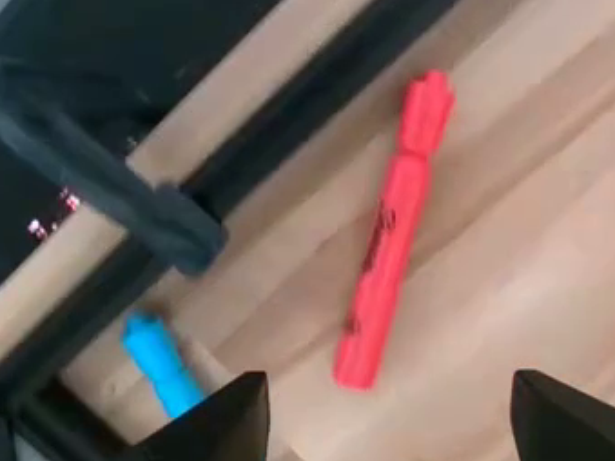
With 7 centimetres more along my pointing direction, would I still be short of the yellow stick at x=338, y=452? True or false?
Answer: I can't answer that: there isn't a yellow stick in the photo.
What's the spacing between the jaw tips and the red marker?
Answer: about 11.9 centimetres
